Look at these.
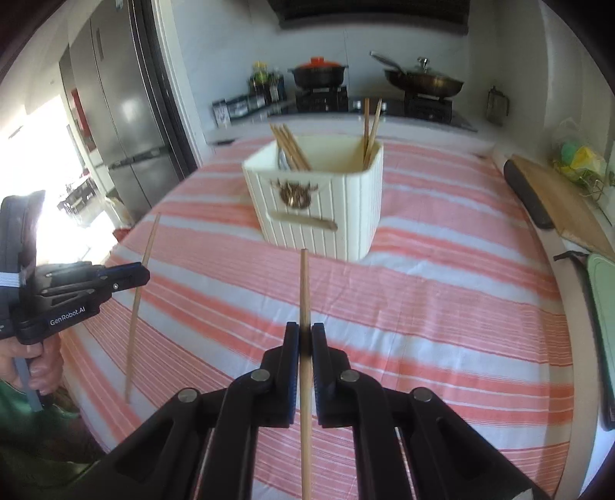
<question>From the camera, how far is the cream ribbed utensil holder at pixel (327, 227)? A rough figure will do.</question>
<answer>276 mm</answer>
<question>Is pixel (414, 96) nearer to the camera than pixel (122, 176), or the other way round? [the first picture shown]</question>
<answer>Pixel (414, 96)</answer>
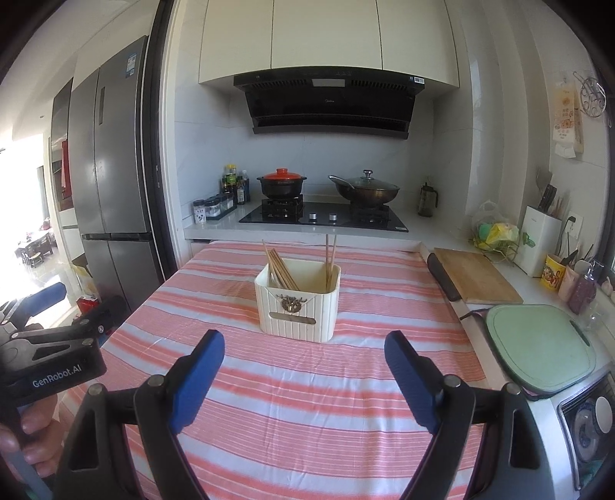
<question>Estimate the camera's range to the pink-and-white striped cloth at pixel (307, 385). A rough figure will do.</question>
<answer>378 mm</answer>
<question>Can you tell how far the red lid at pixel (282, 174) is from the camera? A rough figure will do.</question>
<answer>1082 mm</answer>
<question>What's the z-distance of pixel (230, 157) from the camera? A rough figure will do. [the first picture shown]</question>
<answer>634 mm</answer>
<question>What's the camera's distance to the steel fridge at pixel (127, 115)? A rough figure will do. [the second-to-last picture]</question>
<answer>711 mm</answer>
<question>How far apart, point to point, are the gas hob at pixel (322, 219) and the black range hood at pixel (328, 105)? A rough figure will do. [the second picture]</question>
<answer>618 mm</answer>
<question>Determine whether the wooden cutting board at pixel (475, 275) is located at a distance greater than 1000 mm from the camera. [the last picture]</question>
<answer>No</answer>
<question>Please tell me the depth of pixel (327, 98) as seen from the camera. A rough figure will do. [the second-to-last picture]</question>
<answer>759 mm</answer>
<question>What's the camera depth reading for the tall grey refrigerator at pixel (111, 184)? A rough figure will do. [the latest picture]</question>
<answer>860 mm</answer>
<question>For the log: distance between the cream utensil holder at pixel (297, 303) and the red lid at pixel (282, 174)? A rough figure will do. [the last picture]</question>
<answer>832 mm</answer>
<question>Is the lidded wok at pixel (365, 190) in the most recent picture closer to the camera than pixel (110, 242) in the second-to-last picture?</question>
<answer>Yes</answer>
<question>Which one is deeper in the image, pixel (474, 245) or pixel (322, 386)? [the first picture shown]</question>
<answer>Pixel (474, 245)</answer>
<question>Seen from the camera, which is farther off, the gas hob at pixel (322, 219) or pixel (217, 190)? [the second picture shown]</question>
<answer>Pixel (217, 190)</answer>
